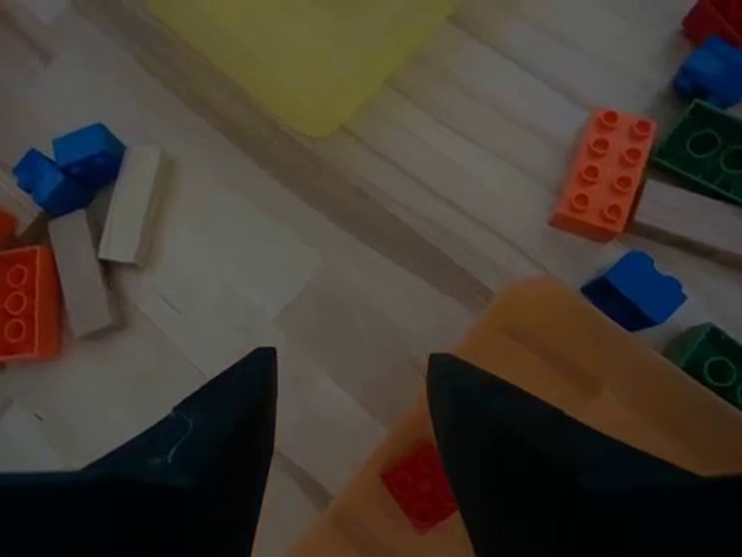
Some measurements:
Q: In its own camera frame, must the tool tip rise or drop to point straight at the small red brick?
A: Down.
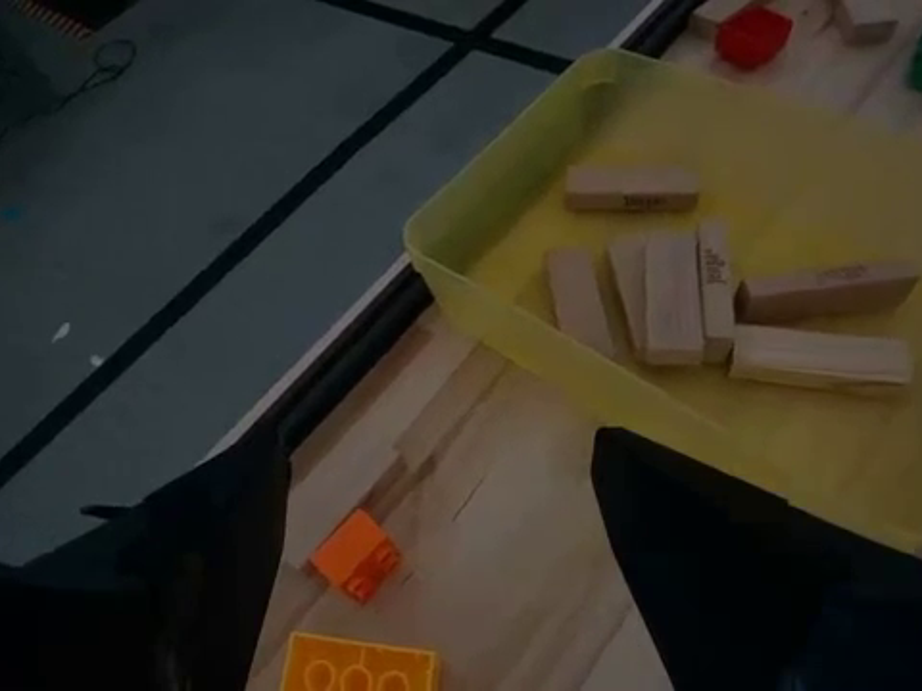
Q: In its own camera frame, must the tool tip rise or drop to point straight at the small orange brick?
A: Down.
